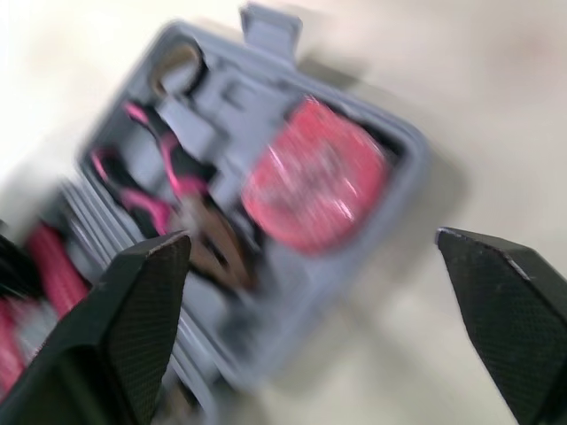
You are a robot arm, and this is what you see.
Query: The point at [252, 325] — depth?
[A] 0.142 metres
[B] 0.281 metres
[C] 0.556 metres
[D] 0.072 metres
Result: A
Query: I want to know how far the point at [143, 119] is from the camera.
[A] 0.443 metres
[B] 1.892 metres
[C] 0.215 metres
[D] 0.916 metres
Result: C
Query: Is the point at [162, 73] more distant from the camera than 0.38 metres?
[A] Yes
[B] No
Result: B
